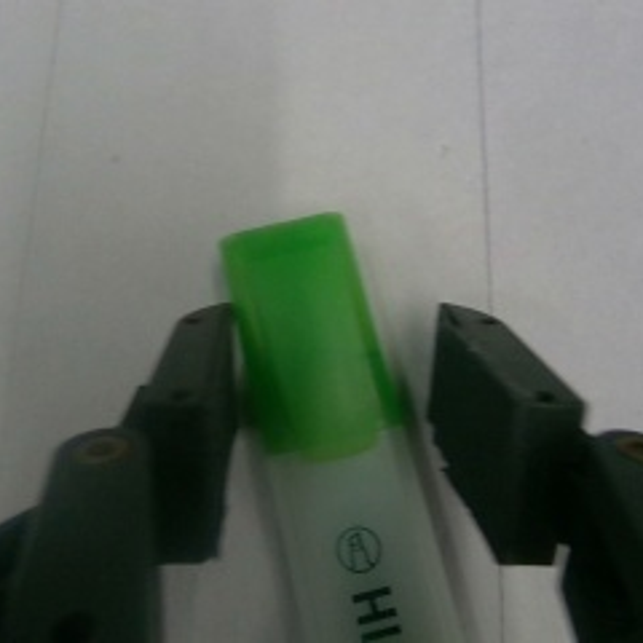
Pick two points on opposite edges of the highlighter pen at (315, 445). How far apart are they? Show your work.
True span: about 2.3 cm
Edges: (265, 459), (400, 423)
Apparent span = sqrt((400 - 265)^2 + (459 - 423)^2) = 140 px
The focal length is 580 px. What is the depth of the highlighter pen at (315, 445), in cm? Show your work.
Distance = focal length * true span / apparent span = 580 * 2.3 / 140 = 9.5 cm
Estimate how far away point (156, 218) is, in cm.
11.5
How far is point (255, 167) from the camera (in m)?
0.118
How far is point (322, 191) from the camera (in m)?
0.117
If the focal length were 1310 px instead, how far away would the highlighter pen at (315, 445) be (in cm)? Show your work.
Distance = focal length * true span / apparent span = 1310 * 2.3 / 140 = 21.5 cm
